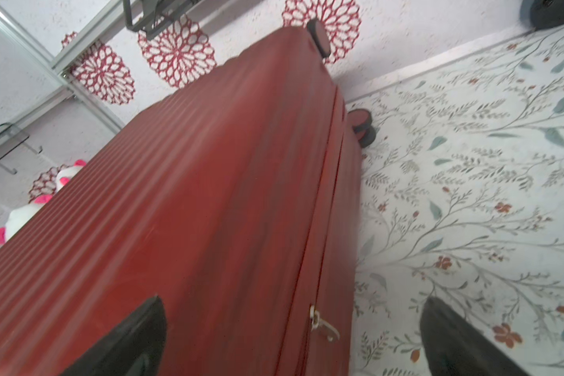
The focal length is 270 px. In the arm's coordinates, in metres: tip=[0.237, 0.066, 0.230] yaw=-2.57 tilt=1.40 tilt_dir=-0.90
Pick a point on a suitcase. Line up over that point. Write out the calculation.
Suitcase: at (170, 289)
Going straight down, the gripper lands: below the image
Gap right in the image ≈ -0.069 m
Gap up in the image ≈ 0.023 m
Image right, in the arm's axes = (cos(yaw), sin(yaw)) = (cos(-2.57), sin(-2.57)) = (-0.841, -0.541)
Image up, in the arm's axes = (-sin(yaw), cos(yaw)) = (0.541, -0.841)
Move = gap right × image right + gap up × image up = -0.069 × (-0.841, -0.541) + 0.023 × (0.541, -0.841) = (0.070, 0.018) m
New position = tip + move = (0.237, 0.066) + (0.070, 0.018) = (0.307, 0.084) m
Distance to move = √(0.070² + 0.018²) = 0.072 m
Lined up already (within 0.02 m)? 0.072 ≥ 0.02, so no
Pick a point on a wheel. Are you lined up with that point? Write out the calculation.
Wheel: at (322, 45)
Going straight down, the gripper lands: below the image
Gap right in the image ≈ 0.026 m
Gap up in the image ≈ 0.360 m
Image right, in the arm's axes = (cos(yaw), sin(yaw)) = (cos(-2.57), sin(-2.57)) = (-0.841, -0.541)
Image up, in the arm's axes = (-sin(yaw), cos(yaw)) = (0.541, -0.841)
Move = gap right × image right + gap up × image up = 0.026 × (-0.841, -0.541) + 0.360 × (0.541, -0.841) = (0.173, -0.317) m
New position = tip + move = (0.237, 0.066) + (0.173, -0.317) = (0.410, -0.251) m
Distance to move = √(0.173² + (-0.317)²) = 0.361 m
Lined up (within 0.02 m)? 0.361 ≥ 0.02, so no
